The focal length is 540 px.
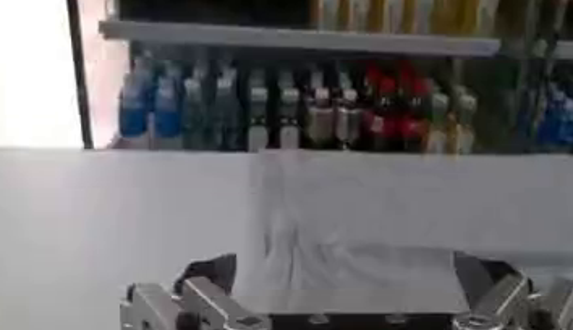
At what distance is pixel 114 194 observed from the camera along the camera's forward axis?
1.323 ft

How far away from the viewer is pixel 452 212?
39.7 cm

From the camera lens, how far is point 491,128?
1.277 meters

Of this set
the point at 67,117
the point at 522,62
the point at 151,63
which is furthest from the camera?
the point at 67,117

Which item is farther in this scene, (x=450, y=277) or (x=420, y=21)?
(x=420, y=21)

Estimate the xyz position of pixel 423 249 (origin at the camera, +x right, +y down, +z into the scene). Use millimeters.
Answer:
(92, 56, 355)

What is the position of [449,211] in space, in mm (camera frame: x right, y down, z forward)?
(123, 34, 399)

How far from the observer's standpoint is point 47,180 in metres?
0.419

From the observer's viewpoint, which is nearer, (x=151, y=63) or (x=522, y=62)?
(x=522, y=62)

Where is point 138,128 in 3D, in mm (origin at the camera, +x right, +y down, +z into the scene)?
(-345, -87, 1268)

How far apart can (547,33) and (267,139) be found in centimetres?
66.4

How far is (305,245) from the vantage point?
1.169 ft

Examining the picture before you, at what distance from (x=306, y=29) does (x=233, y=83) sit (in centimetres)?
21.7

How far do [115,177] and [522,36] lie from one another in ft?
3.209

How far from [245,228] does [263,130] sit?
2.974ft

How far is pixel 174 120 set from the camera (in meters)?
1.249

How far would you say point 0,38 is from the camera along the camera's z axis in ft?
5.909

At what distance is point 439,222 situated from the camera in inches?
15.18

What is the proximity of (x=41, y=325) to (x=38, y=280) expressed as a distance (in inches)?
1.48

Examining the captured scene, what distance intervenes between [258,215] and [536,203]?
0.221 meters

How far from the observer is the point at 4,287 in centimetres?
31.2

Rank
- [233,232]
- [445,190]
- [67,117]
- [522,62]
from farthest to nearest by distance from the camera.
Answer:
[67,117] > [522,62] > [445,190] > [233,232]
